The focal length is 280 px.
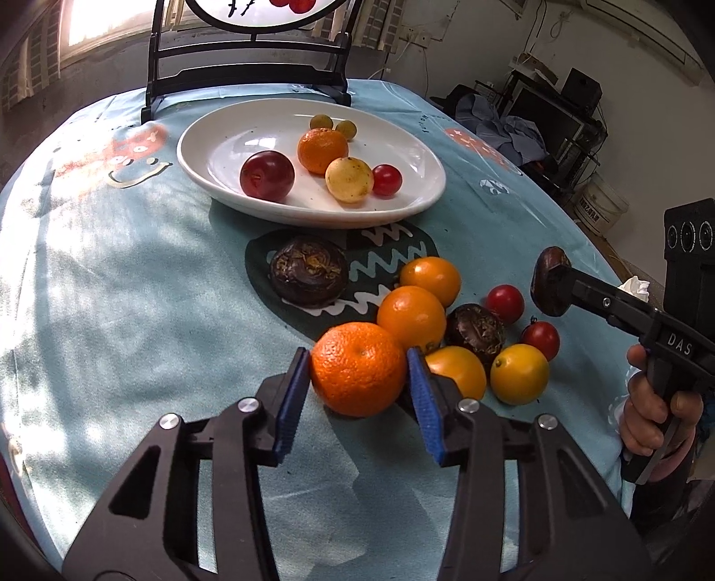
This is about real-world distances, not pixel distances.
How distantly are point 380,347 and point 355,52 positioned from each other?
1.244 m

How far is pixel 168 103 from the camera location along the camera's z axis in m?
0.313

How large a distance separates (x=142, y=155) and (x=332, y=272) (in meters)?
0.260

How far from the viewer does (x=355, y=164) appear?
192mm

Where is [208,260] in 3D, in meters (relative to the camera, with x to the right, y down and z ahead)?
(-0.095, -0.015, 0.157)

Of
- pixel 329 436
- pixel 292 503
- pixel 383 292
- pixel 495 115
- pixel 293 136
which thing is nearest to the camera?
pixel 292 503

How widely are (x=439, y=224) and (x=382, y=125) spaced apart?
167 mm

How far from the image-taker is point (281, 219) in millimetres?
162

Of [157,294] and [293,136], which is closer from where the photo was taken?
[157,294]

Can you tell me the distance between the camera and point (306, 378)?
10.6 centimetres

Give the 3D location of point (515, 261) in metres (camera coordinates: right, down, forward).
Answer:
(0.159, -0.022, 0.244)

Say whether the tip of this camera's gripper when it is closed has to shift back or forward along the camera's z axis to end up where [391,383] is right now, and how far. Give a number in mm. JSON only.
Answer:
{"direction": "back", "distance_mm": 21}

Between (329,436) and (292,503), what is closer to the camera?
(292,503)

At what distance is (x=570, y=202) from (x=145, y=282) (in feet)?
5.330

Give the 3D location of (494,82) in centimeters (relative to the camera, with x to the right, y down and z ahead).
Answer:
(80.5, -118.2, 114.2)

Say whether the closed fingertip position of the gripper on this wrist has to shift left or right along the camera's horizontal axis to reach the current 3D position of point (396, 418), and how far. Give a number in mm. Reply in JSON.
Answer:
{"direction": "right", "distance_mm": 20}

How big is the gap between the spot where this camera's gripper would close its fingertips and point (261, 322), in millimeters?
56

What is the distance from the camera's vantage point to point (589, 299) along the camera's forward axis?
4.44 inches

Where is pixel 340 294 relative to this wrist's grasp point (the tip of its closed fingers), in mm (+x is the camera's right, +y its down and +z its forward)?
(-9, -28, 27)

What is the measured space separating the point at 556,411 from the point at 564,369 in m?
0.042

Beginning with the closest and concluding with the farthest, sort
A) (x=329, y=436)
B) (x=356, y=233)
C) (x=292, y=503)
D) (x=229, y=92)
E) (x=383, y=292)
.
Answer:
(x=292, y=503)
(x=329, y=436)
(x=383, y=292)
(x=356, y=233)
(x=229, y=92)

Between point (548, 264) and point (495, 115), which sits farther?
point (495, 115)

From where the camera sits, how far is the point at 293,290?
145 mm

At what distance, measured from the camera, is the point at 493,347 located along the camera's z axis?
148 millimetres

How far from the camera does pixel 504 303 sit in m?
0.173

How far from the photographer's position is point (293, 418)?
0.082 meters

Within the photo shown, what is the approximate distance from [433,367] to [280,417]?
77mm
